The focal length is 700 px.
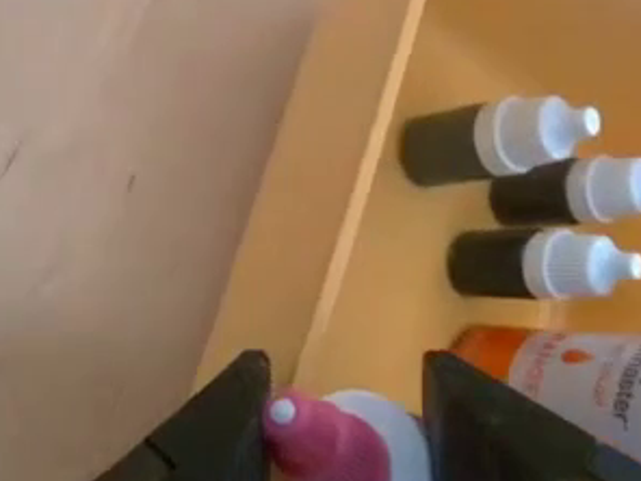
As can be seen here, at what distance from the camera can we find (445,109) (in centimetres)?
19.5

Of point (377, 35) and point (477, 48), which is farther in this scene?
point (477, 48)

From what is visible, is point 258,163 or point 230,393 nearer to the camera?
point 230,393

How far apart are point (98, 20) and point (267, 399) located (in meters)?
0.09

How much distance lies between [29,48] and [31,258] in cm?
4.1

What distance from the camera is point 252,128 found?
16.5 centimetres

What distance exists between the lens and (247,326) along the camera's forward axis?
0.12m

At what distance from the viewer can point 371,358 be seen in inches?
7.09

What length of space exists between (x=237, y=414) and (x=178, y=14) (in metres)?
0.10

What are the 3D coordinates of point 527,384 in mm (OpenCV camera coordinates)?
(49, 35, 173)

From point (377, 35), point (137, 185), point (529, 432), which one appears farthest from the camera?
point (137, 185)

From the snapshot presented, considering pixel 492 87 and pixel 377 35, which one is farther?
pixel 492 87

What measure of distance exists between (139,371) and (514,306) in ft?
0.37

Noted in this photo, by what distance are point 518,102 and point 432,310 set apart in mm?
59

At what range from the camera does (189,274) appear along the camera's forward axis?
0.15m

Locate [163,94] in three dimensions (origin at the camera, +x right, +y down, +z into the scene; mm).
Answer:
(-34, -31, 152)

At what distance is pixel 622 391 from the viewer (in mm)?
154

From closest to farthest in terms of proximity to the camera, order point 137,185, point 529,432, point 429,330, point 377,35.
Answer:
point 529,432, point 377,35, point 137,185, point 429,330

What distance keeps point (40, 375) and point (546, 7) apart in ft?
0.49

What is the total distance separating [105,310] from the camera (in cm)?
14.2

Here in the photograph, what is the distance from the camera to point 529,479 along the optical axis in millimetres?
70

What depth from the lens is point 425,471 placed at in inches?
3.77

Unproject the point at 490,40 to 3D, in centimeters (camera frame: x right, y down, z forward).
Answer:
(4.5, -5.4, 19.7)
